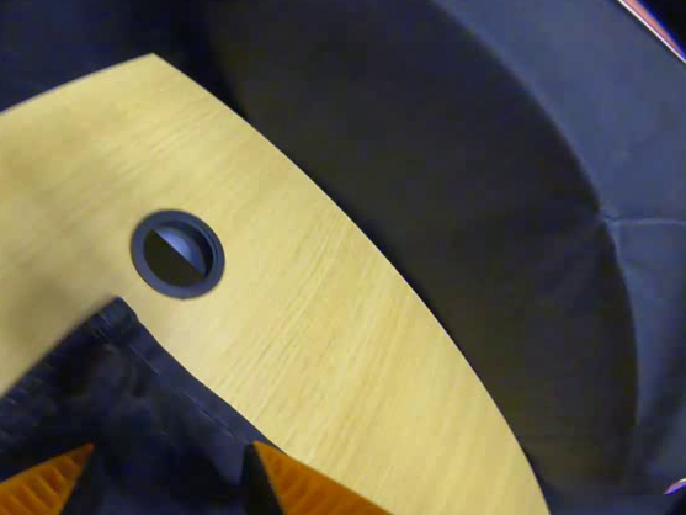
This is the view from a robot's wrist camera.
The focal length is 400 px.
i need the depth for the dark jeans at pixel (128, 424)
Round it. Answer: 14 centimetres.
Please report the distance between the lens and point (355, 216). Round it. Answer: 32 centimetres.
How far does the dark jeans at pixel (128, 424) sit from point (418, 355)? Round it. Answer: 25 centimetres.
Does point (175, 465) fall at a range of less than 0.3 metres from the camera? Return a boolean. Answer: True
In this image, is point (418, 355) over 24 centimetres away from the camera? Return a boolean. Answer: True
